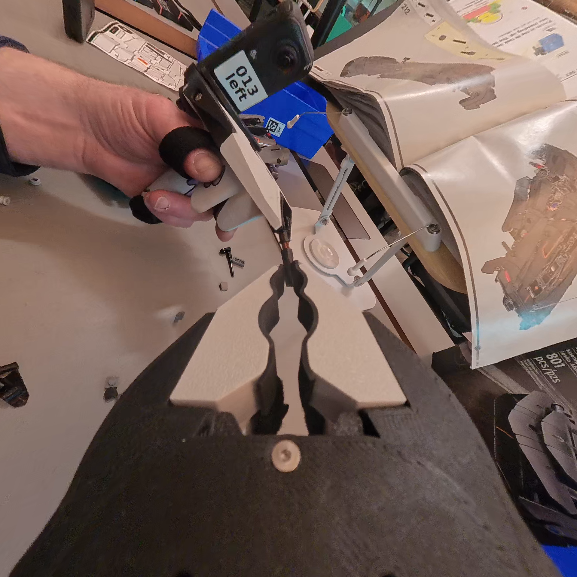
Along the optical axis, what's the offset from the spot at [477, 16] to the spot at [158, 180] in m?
-0.128
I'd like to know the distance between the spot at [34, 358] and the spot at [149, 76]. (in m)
0.509
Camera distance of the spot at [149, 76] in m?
0.434
